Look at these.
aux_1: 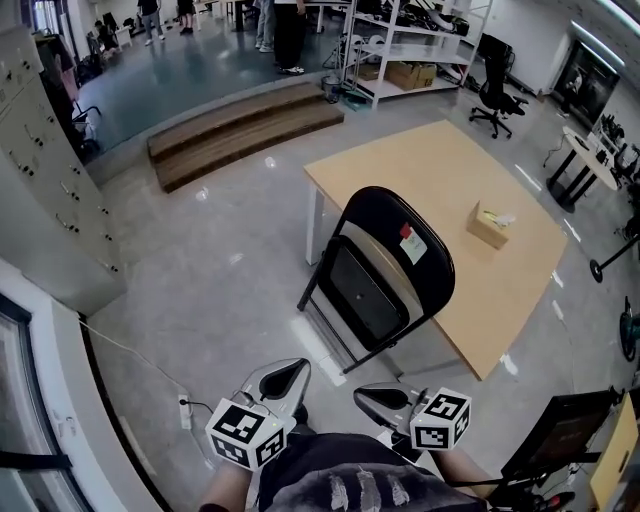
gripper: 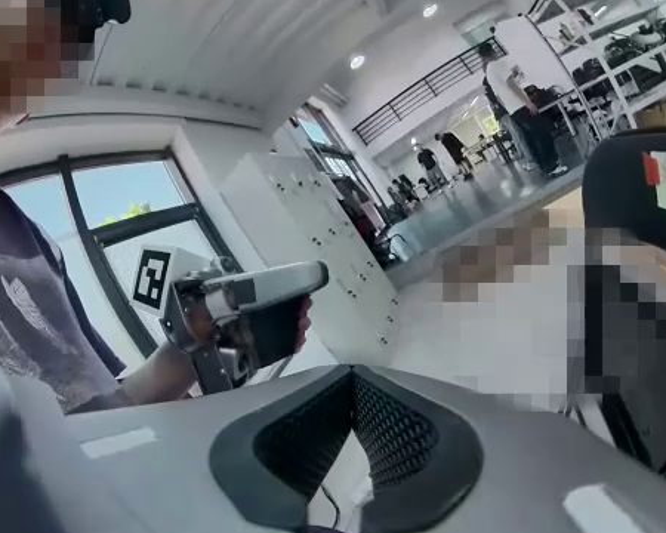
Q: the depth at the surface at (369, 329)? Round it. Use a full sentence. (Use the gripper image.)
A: Seen from the camera, the surface at (369, 329) lies at a depth of 1.6 meters.
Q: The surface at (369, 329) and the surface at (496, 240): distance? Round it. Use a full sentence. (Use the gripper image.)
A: Measured in 3D, the distance from the surface at (369, 329) to the surface at (496, 240) is 1.5 meters.
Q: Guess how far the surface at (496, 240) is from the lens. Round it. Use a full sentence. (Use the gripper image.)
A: Looking through the camera, the surface at (496, 240) is about 1.8 meters away.
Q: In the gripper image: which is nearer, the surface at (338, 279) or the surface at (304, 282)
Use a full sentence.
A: Looking at the surface at (338, 279) and the surface at (304, 282), the camera sits closer to the surface at (304, 282).
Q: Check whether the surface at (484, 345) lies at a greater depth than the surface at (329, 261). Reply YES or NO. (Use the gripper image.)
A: NO
